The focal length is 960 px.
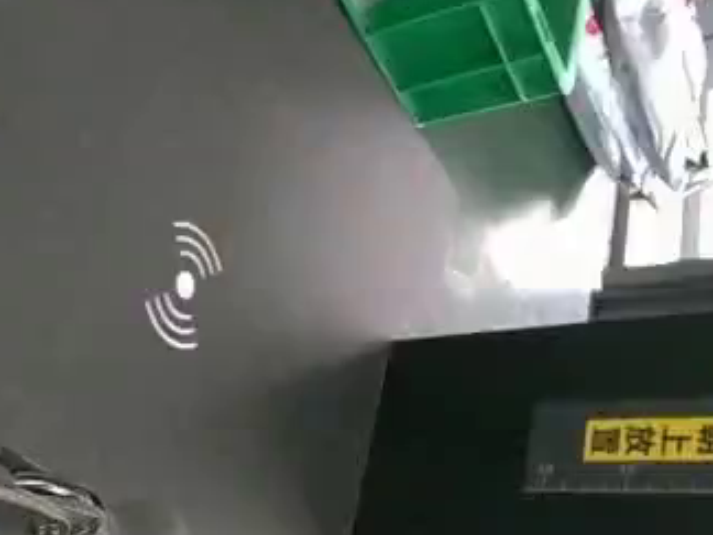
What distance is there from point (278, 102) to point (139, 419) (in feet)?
0.599

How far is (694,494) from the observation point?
0.399 metres

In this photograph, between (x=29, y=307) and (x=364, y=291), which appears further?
(x=364, y=291)

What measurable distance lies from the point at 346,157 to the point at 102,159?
0.192 metres

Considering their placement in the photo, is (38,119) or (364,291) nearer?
(38,119)

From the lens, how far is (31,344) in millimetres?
303

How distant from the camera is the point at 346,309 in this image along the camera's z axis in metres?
0.493

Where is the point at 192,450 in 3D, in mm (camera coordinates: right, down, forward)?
(-65, 72, 367)

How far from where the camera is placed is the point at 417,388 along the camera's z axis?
49.4 centimetres

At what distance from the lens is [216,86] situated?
415 millimetres

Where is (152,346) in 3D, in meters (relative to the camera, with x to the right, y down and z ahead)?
(-0.078, 0.030, 0.356)

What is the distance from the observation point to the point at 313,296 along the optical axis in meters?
0.465

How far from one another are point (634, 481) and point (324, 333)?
0.159 metres

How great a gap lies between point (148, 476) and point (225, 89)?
174mm

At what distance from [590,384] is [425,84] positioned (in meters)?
0.223

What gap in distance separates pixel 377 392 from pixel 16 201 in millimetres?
252

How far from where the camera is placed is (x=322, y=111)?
0.499 meters

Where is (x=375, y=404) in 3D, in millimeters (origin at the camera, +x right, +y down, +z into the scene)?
(9, 73, 505)

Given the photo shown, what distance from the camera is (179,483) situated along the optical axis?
35.8 cm

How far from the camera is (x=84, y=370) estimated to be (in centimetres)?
32.1
